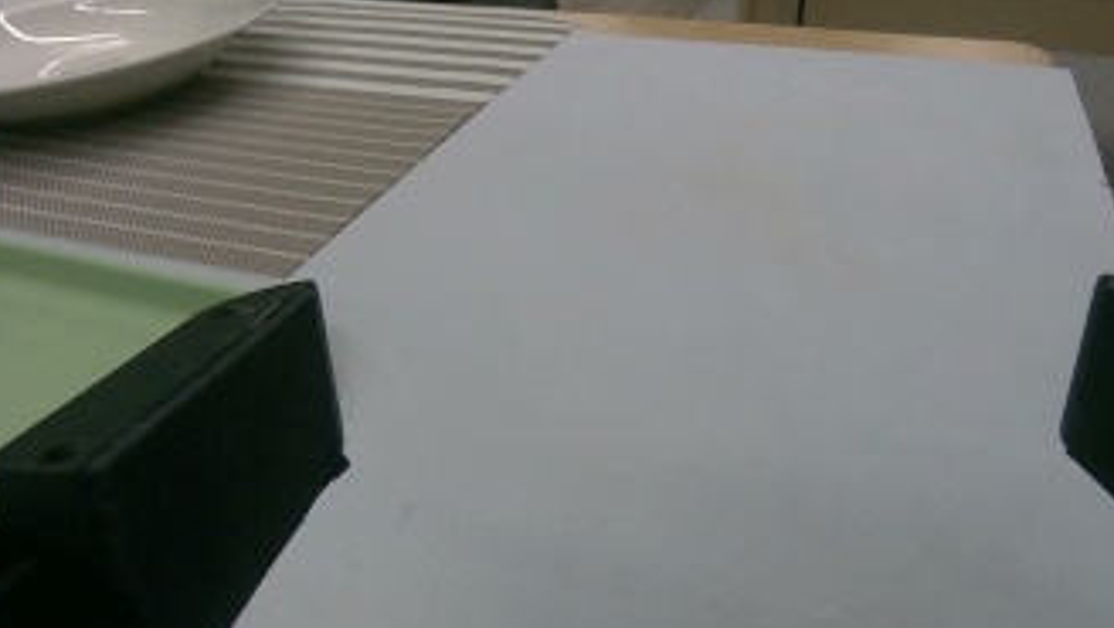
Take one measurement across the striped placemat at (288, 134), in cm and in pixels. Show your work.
Real span ≈ 27.5 cm
Edges: (19, 230), (557, 39)
Span in pixels = sqrt((557 - 19)^2 + (230 - 39)^2) = 571 px
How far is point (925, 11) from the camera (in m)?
1.380
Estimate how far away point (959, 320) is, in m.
0.224
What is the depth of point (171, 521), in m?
0.065
